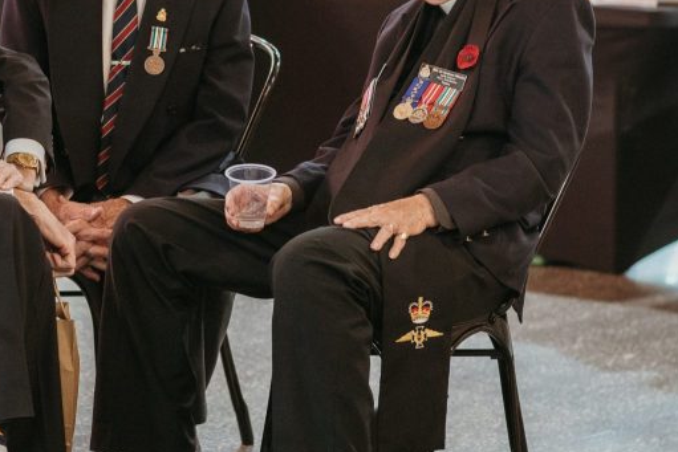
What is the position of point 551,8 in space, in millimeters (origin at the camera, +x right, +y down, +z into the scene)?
(385, -395, 6159)

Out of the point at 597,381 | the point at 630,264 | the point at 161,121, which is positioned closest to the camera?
the point at 161,121

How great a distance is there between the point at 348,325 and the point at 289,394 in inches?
6.1

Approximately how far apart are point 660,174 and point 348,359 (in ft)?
16.2

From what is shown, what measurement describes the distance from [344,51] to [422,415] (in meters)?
5.38

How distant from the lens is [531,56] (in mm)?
6109

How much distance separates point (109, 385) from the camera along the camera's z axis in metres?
6.37

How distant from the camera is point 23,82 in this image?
6.75m

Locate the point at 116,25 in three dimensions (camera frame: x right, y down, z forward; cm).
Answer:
(-47, -42, 713)

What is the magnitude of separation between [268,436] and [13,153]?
743mm

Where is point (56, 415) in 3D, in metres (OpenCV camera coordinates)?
(-0.50, 0.34, 6.03)

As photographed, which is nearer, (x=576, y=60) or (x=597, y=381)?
(x=576, y=60)

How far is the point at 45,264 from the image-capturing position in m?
6.10

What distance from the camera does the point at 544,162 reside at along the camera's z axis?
6.04m

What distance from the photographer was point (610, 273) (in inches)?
412

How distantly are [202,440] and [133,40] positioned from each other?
3.14 ft

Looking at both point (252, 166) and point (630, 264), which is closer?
point (252, 166)

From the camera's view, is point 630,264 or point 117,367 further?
point 630,264

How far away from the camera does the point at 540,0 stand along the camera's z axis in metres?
6.18

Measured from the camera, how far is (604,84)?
33.7 feet

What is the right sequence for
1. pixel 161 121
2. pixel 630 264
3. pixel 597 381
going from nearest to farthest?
1. pixel 161 121
2. pixel 597 381
3. pixel 630 264

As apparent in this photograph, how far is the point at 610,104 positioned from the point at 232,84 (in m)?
3.19

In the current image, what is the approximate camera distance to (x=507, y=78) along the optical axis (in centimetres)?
620
